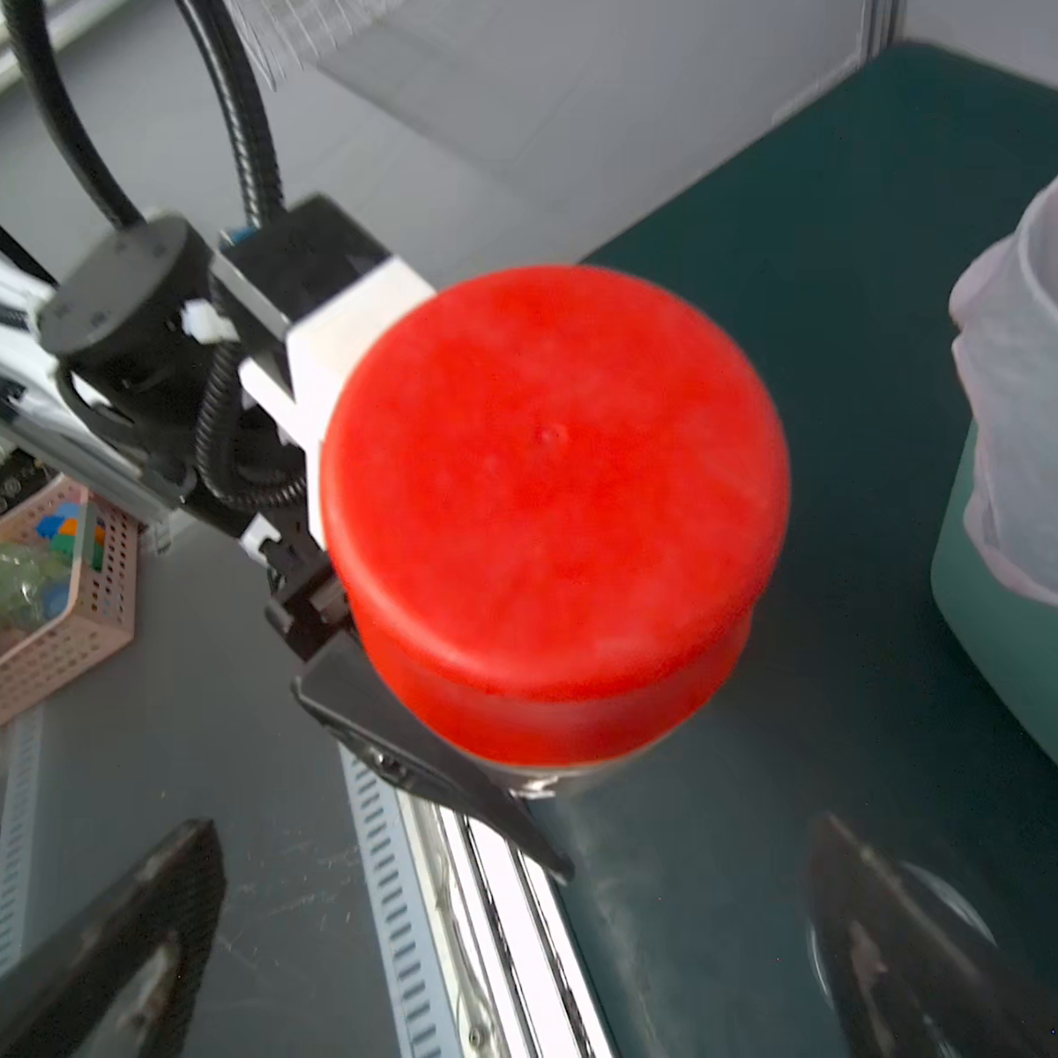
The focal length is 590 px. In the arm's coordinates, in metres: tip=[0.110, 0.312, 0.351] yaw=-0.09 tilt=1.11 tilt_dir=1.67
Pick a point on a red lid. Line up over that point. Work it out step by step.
Red lid: pixel (558, 468)
Going straight down, the gripper lands at: (703, 934)
Error right in the image ~ 0.022 m (measured parallel to the ground, though from here the point appears left of the landing spot)
Error up in the image ~ 0.035 m
Image right, in the arm's axes = (cos(yaw), sin(yaw)) = (cos(-0.09), sin(-0.09)) = (0.996, -0.090)
Image up, in the arm's axes = (-sin(yaw), cos(yaw)) = (0.090, 0.996)
Move = error right * image right + error up * image up = 0.022 * (0.996, -0.090) + 0.035 * (0.090, 0.996) = (0.025, 0.033) m
Target = tip + move = (0.110, 0.312) + (0.025, 0.033) = (0.135, 0.345) m
Distance to move = sqrt(0.025**2 + 0.033**2) = 0.041 m
Lined up already (within 0.02 m)? 0.041 >= 0.02, so no
